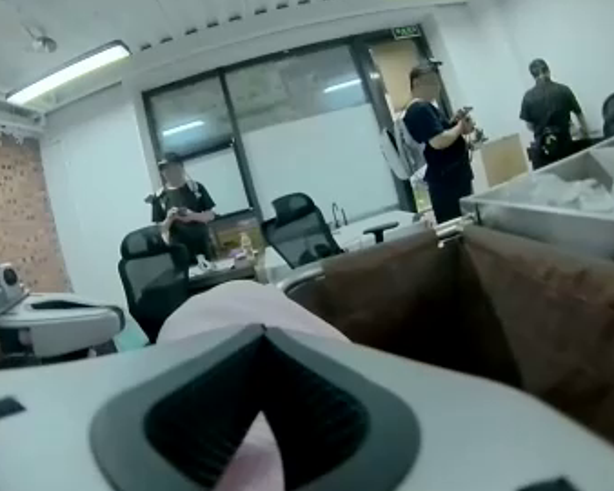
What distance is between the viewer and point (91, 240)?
95.44 inches

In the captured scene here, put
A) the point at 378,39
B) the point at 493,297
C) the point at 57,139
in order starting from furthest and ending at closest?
the point at 378,39
the point at 57,139
the point at 493,297

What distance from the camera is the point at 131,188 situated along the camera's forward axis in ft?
7.826

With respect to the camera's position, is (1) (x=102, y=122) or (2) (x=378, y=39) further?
(2) (x=378, y=39)

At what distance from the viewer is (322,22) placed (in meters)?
2.262

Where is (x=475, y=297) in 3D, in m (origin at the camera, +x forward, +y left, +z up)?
(0.390, -0.246, -0.083)

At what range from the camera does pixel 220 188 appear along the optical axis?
2.785 m

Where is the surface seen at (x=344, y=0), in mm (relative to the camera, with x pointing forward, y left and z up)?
(2186, -492, 2518)

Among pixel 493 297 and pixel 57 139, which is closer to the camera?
pixel 493 297

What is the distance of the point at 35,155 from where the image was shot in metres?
2.046

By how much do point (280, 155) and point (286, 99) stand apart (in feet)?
2.131

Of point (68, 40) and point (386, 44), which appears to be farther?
point (386, 44)

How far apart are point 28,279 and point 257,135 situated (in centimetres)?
280.5

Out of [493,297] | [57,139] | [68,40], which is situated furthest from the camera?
[57,139]

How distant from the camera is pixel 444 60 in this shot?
2630 mm

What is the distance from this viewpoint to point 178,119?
2.571 meters

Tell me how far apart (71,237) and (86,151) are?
38.15 inches

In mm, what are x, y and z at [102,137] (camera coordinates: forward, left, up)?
(2223, 2131, 1053)

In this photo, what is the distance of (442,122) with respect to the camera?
5.582 feet

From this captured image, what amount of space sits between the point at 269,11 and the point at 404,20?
65.87 inches

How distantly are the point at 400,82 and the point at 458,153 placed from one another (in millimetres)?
1628

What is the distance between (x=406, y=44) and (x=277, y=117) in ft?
6.134

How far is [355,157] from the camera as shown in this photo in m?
2.964
